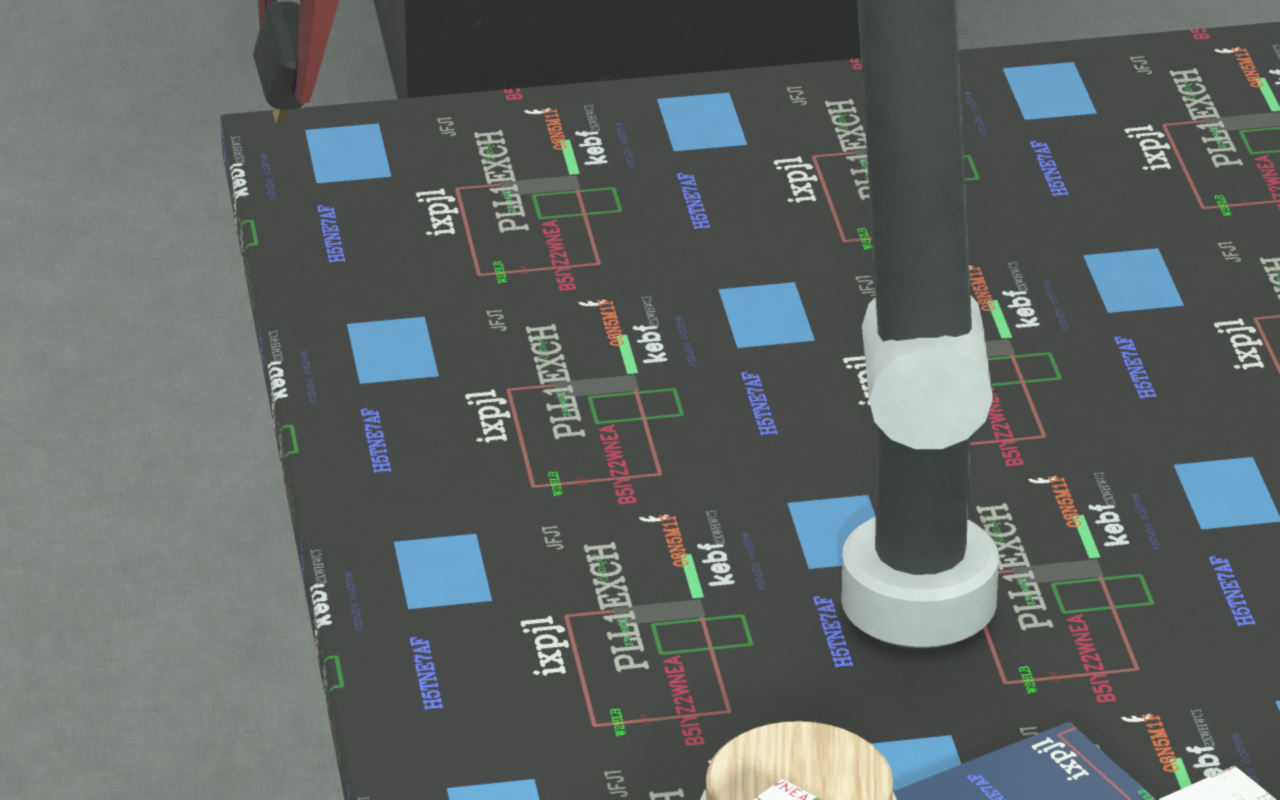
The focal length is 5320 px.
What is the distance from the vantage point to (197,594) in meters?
4.148

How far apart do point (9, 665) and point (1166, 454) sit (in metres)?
1.580

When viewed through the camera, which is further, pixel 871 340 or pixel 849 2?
pixel 849 2

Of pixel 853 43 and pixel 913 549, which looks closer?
pixel 913 549

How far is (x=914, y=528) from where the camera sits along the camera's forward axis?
253.6 cm

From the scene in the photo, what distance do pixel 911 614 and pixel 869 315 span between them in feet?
0.481

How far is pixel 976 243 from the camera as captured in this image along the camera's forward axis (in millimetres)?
2859

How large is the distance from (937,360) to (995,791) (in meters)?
0.220

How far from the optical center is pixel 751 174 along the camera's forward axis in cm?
291.8

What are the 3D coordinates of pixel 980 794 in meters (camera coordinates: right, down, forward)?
(0.151, 0.175, 2.363)

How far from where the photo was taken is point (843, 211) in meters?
2.886

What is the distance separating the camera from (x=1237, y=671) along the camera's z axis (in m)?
2.544

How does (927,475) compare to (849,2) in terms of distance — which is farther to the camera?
(849,2)

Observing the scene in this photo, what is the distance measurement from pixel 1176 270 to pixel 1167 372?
3.86 inches

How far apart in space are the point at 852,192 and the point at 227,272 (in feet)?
5.557

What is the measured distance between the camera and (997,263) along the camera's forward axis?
2.842 meters

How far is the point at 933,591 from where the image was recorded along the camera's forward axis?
2541 mm

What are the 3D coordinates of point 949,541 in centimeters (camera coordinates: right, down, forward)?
(14.8, 6.8, 254.5)

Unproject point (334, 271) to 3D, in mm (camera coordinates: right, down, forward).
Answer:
(-163, -69, 2839)

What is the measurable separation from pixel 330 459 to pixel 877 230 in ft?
1.229

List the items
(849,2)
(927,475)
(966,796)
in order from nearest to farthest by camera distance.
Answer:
(966,796)
(927,475)
(849,2)

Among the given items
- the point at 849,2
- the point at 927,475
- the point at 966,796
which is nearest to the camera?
the point at 966,796

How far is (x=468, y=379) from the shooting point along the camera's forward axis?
9.032ft
